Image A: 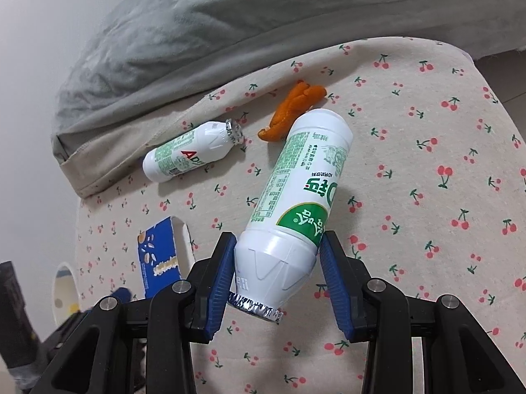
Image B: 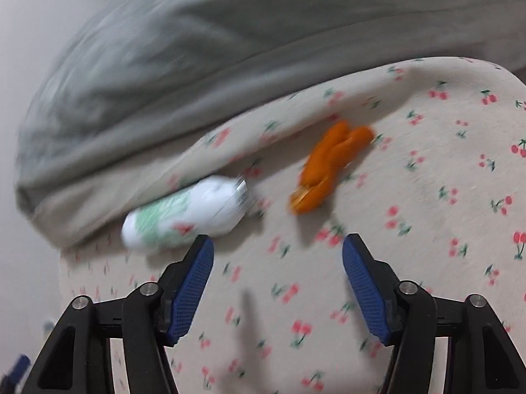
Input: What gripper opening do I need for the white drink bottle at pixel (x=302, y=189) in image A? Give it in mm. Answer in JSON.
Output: {"answer_mm": 33}
